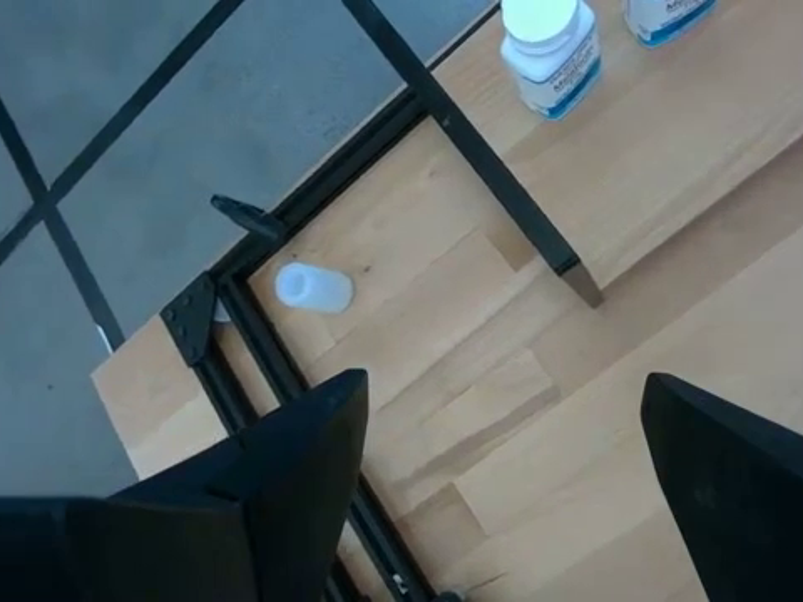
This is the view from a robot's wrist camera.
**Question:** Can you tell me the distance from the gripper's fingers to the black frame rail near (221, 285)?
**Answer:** 412 mm

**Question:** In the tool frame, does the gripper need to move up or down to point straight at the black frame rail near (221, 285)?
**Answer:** down

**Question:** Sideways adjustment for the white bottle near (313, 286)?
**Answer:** left: 116 mm

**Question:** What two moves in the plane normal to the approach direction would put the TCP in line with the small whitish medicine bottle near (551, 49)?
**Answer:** right: 38 mm, up: 86 mm

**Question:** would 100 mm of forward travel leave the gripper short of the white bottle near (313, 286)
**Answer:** yes

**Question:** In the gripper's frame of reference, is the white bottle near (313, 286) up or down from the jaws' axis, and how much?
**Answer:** down: 65 mm

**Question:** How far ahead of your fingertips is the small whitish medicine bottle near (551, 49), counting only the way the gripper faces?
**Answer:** 218 mm

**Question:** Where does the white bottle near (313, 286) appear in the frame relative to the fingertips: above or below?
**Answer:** above

